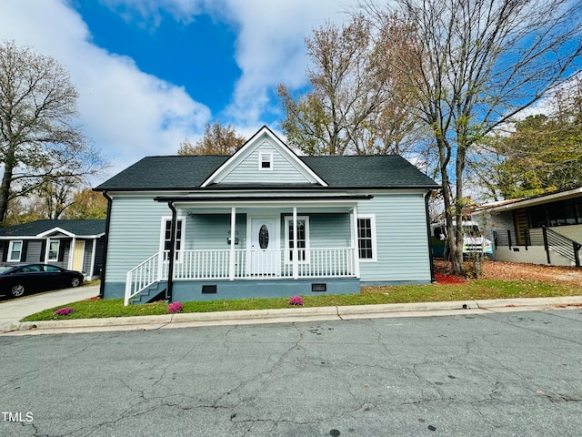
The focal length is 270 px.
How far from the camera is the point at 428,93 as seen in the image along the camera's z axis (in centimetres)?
1161

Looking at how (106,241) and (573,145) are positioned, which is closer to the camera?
(106,241)

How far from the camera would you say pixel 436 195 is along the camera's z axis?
18844mm

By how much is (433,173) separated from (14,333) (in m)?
15.6

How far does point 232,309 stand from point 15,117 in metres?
27.8

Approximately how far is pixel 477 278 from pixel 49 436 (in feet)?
40.5

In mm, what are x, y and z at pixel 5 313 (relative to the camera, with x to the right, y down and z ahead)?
(-8377, 2792, 7863)

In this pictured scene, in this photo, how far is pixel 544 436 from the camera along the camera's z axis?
2217mm

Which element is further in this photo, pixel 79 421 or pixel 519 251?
pixel 519 251

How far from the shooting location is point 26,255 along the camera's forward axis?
17.5 meters

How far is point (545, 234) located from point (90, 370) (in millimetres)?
18688

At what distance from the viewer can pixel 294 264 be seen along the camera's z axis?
28.8ft

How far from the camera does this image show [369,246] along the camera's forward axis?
35.1ft

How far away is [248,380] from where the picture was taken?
3.45m

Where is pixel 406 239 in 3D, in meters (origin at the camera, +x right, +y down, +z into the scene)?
(4.58, 0.85, 10.66)

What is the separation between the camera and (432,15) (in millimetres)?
11172

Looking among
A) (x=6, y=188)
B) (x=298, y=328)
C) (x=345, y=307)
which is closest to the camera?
(x=298, y=328)

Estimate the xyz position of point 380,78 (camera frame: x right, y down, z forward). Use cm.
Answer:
(638, -994, 1906)

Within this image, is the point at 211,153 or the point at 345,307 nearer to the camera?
the point at 345,307

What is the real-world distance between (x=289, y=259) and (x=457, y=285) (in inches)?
235

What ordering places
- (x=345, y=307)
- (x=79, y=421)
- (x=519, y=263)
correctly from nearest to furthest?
(x=79, y=421) < (x=345, y=307) < (x=519, y=263)

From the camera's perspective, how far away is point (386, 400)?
2.87 metres

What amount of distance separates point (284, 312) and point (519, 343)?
4668 mm
